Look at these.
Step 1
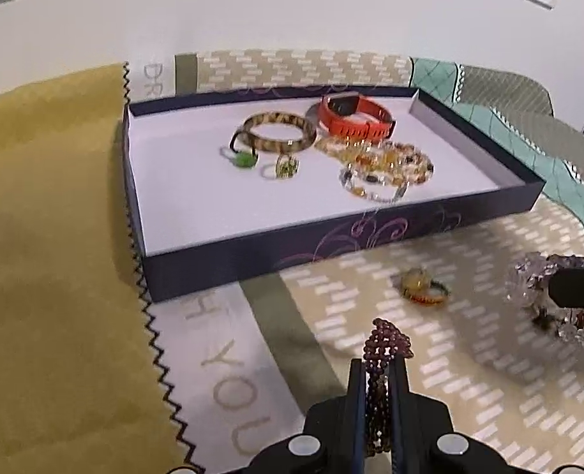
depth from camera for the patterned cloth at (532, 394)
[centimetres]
approximately 15.7 cm

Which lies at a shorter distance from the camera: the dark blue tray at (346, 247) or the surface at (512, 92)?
the dark blue tray at (346, 247)

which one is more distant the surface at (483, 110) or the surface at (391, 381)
the surface at (483, 110)

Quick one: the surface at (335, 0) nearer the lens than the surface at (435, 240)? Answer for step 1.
nope

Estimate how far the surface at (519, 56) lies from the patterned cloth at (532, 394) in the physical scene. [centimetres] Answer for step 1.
approximately 60.7 cm

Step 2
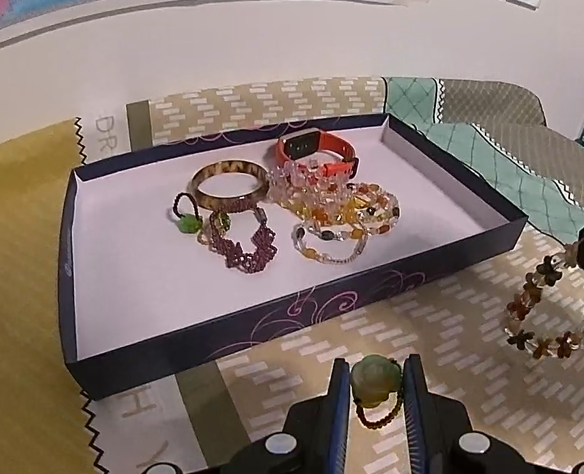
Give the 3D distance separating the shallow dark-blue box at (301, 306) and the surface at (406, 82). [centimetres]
approximately 37.4 cm

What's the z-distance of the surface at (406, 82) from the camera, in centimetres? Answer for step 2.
approximately 45.3 cm

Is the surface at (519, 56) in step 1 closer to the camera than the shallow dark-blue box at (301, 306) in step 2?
nope

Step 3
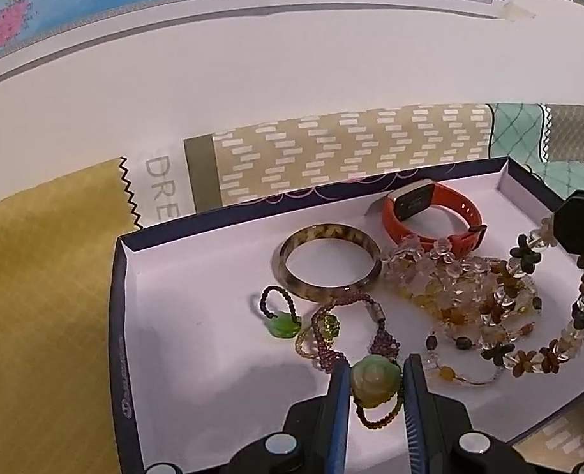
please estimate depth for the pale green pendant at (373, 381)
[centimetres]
approximately 11.3 cm

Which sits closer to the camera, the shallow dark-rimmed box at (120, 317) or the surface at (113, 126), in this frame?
the shallow dark-rimmed box at (120, 317)

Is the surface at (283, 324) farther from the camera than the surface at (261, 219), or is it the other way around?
the surface at (261, 219)

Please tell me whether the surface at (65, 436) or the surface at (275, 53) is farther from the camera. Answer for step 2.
the surface at (275, 53)

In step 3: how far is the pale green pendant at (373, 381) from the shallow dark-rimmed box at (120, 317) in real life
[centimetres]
approximately 13.8 cm

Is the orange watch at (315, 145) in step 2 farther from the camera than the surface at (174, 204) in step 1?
yep

